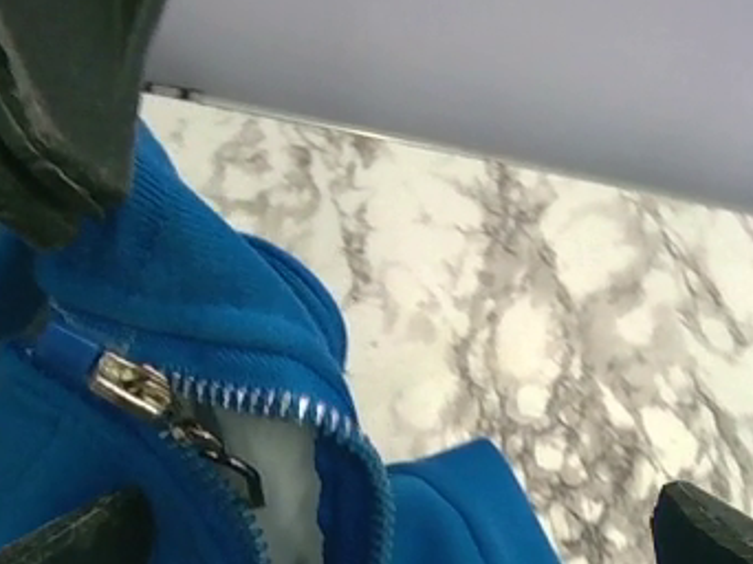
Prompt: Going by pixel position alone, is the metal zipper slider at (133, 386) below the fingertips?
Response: No.

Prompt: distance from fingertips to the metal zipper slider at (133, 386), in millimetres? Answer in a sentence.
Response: The gap from the gripper tips to the metal zipper slider at (133, 386) is around 53 mm.

